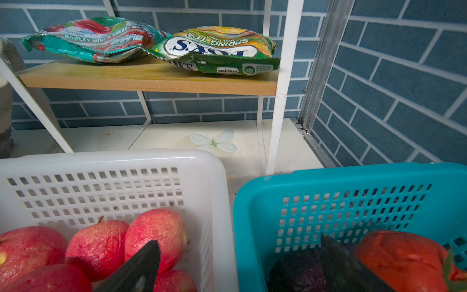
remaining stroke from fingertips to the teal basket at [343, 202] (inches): 2.5
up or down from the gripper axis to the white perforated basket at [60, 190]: down
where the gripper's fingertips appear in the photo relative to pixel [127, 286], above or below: above
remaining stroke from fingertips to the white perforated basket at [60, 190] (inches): 3.0
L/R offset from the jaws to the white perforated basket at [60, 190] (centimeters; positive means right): -18.2
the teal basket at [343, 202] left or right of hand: right
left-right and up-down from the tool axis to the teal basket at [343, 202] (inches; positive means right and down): (4.3, 1.2)
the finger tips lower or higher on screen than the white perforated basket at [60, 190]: lower
